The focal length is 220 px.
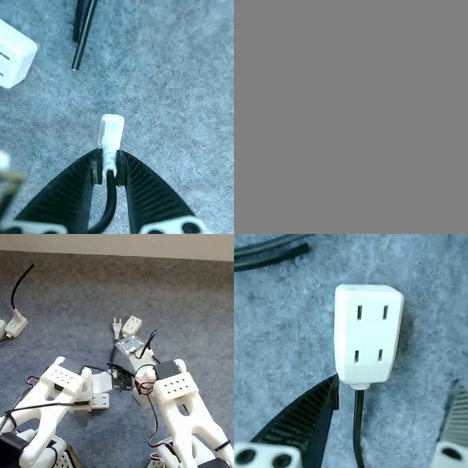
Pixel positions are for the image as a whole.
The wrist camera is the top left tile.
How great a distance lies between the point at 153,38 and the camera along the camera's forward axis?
0.140 metres

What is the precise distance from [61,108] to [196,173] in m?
0.117

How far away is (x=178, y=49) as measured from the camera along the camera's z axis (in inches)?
5.61

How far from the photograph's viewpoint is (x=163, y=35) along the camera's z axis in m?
0.140

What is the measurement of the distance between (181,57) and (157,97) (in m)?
0.031

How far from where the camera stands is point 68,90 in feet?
0.505

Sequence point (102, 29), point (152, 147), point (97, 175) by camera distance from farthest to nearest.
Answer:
1. point (152, 147)
2. point (102, 29)
3. point (97, 175)

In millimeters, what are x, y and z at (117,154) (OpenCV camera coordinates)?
(0, 22, 132)

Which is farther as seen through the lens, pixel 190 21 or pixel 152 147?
pixel 152 147

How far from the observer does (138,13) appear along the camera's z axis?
5.34 inches

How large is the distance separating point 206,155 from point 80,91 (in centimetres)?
10.8

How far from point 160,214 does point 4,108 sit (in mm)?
130

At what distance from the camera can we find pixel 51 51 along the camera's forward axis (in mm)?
145

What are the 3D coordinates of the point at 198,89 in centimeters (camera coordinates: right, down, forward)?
(5.7, -1.9, 15.1)

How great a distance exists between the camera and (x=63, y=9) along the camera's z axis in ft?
0.447

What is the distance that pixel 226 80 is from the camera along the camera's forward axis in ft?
0.488

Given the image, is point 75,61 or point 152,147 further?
point 152,147

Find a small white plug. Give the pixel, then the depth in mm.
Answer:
[110,134], 139 mm
